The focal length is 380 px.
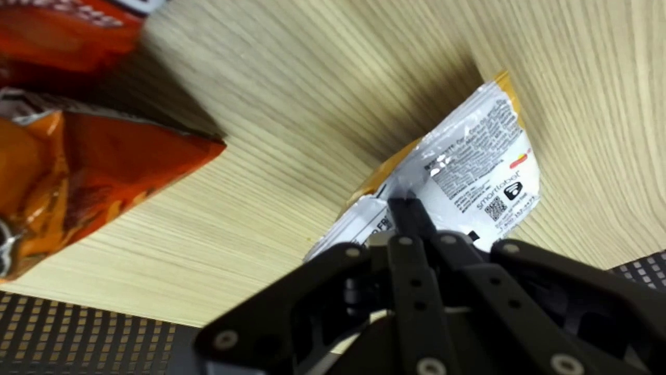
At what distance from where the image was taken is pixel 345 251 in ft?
0.394

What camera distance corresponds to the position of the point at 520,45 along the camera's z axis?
0.546ft

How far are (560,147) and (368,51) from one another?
141mm

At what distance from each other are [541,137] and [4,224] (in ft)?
0.792

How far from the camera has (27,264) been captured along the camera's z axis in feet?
0.409

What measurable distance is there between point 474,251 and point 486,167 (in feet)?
0.215

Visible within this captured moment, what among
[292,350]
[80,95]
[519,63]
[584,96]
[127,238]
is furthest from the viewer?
[127,238]

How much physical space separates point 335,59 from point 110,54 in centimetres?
8.3

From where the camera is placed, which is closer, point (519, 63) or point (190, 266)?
point (519, 63)

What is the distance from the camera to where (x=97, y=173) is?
0.128 metres

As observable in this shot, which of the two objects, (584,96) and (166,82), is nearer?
(166,82)

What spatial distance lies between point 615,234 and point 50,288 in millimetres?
458

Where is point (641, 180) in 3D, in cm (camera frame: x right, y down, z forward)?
(21.4, -0.2, 26.7)

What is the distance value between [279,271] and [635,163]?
0.859ft

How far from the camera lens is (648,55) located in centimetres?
18.0

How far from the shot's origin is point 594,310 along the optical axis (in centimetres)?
10.2

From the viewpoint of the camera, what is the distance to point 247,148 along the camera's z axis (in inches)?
7.65

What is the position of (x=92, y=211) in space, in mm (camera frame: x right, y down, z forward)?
(-85, 10, 133)

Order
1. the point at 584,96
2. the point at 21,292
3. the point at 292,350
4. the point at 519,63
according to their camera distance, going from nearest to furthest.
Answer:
the point at 292,350 < the point at 519,63 < the point at 584,96 < the point at 21,292

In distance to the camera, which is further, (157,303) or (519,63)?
(157,303)

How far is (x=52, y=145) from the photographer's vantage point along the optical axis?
0.120 m

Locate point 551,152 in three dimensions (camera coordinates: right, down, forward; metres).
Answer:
(0.130, -0.019, 0.229)

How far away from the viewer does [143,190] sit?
0.491 feet
